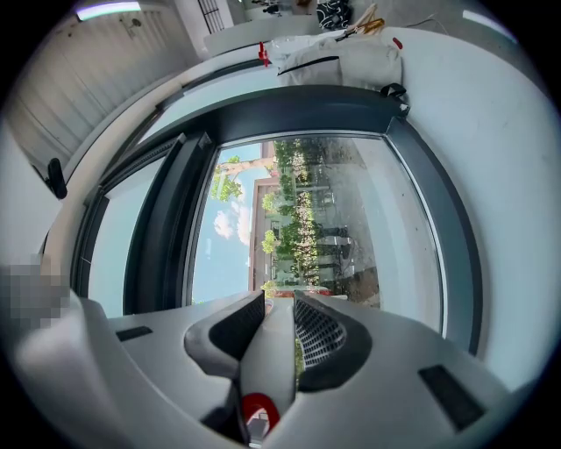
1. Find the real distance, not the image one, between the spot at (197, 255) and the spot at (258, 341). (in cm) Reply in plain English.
The distance from the spot at (197, 255) to the spot at (258, 341) is 28.1 cm.
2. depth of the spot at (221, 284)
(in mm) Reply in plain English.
From the lens, the spot at (221, 284) is about 272 mm away.
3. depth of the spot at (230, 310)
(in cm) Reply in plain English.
The distance between the lens and the spot at (230, 310) is 7.0 cm.
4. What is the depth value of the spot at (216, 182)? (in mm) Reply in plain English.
From the viewpoint of this photo, the spot at (216, 182) is 359 mm away.
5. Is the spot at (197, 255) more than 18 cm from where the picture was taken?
yes
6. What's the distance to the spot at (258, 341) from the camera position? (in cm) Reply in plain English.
The spot at (258, 341) appears at a camera distance of 7.6 cm.
